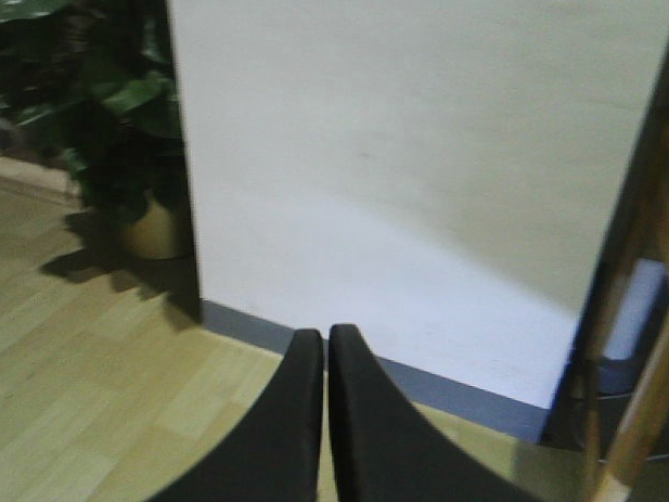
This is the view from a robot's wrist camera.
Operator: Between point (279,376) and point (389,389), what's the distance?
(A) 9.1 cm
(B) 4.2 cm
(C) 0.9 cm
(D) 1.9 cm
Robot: (D) 1.9 cm
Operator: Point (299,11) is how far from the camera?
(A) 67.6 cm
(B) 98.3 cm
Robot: (B) 98.3 cm
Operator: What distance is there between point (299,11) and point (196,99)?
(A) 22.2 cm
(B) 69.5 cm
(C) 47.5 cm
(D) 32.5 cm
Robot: (D) 32.5 cm
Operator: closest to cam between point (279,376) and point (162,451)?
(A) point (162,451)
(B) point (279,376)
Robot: (B) point (279,376)
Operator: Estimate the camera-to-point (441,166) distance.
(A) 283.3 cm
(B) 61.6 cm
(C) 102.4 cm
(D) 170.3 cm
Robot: (C) 102.4 cm
